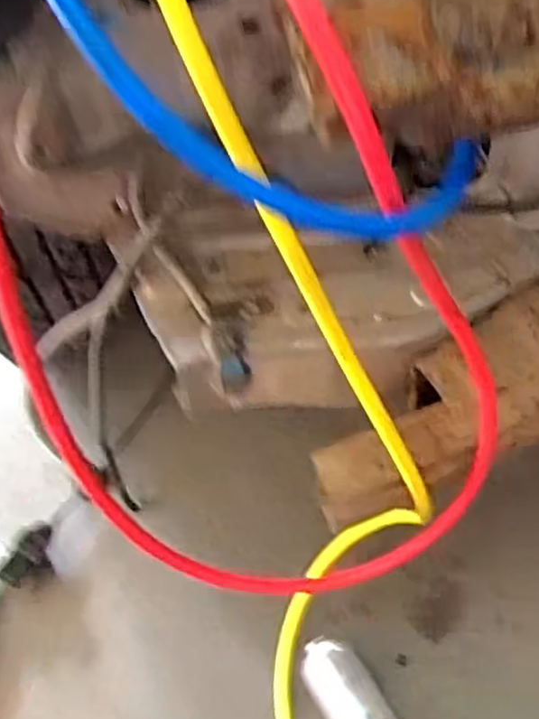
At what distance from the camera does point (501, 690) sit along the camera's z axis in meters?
0.89

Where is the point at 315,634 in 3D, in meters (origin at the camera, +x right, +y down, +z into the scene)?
(0.062, 0.345, 0.939)

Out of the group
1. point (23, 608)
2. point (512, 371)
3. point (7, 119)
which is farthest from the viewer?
point (23, 608)

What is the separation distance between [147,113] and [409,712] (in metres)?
0.82

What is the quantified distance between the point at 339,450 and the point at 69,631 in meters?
0.57

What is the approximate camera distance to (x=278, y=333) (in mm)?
567

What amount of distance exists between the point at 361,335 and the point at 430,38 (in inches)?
11.09

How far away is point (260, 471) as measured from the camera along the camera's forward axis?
3.433 ft

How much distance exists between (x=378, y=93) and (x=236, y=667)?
808 mm

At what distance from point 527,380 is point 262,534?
0.56m

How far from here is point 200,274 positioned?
603mm

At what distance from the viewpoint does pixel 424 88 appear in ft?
0.98

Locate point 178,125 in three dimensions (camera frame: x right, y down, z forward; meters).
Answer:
(-0.036, -0.095, 0.289)

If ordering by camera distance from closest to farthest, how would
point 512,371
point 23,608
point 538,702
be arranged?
1. point 512,371
2. point 538,702
3. point 23,608

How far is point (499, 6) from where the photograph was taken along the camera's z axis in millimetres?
312

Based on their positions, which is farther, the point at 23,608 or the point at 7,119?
the point at 23,608

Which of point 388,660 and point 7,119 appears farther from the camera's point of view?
point 388,660

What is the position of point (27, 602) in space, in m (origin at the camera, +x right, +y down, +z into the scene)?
(-0.304, 0.307, 0.982)

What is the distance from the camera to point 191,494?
1.02 m

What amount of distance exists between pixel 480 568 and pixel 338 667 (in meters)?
0.25

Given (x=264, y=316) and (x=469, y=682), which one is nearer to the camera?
(x=264, y=316)

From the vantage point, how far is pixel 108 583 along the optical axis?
37.84 inches

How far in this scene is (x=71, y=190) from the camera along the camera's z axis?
0.56m
